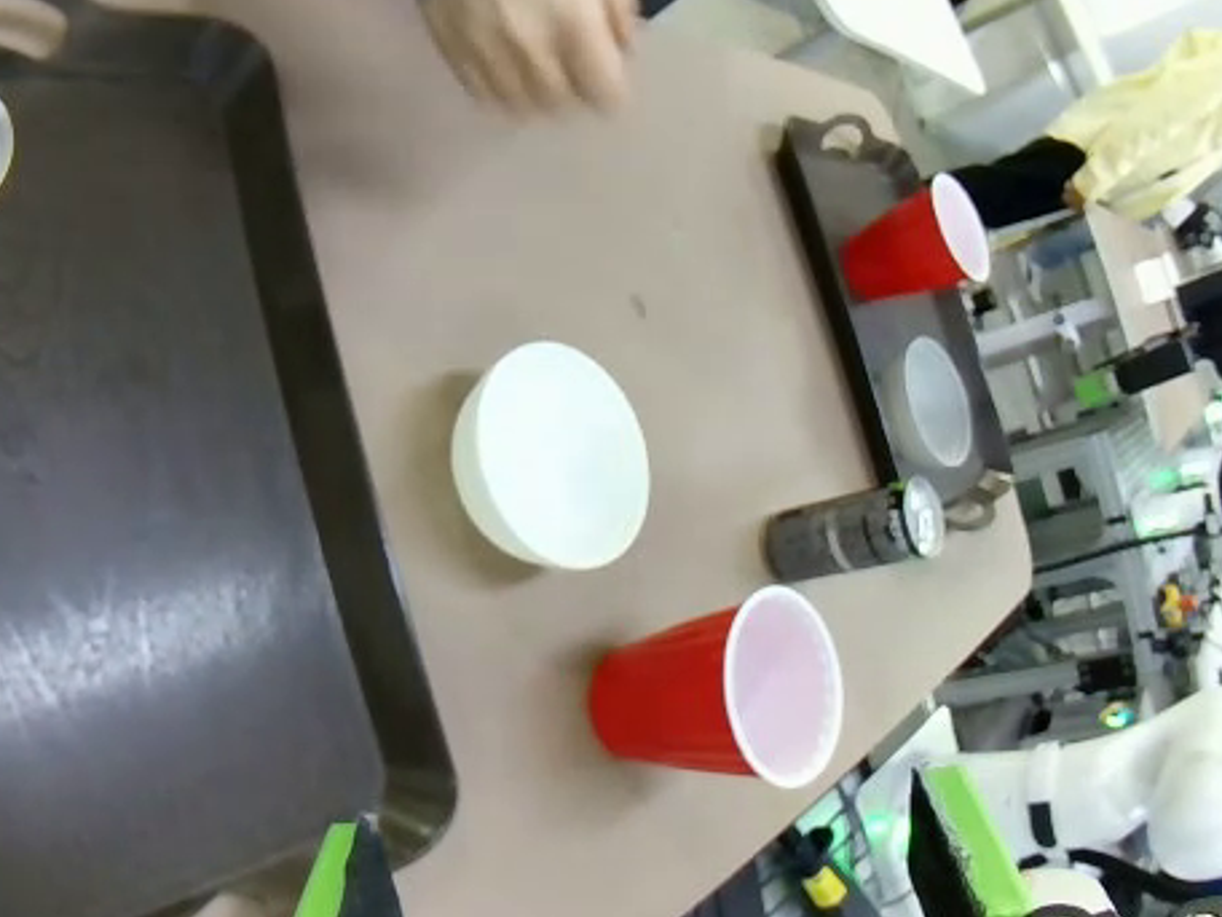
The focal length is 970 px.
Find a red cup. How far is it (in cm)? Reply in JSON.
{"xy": [730, 690], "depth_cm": 42.3}
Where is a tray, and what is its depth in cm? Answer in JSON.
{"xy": [81, 655], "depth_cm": 31.8}
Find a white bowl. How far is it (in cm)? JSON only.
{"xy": [553, 462], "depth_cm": 45.9}
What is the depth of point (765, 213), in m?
0.768
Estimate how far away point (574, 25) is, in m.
0.397
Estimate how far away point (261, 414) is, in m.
0.401
